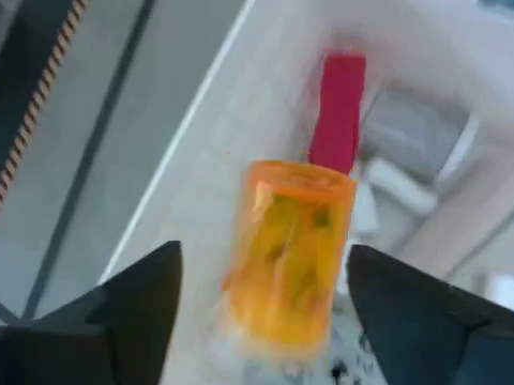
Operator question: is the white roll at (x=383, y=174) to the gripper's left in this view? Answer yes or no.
no
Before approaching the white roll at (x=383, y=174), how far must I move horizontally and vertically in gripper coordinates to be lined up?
right: 5.7 inches / down: 1.8 inches
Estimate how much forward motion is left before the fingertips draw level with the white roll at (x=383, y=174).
9.8 inches
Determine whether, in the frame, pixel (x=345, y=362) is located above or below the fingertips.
below
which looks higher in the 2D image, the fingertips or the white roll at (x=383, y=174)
the white roll at (x=383, y=174)
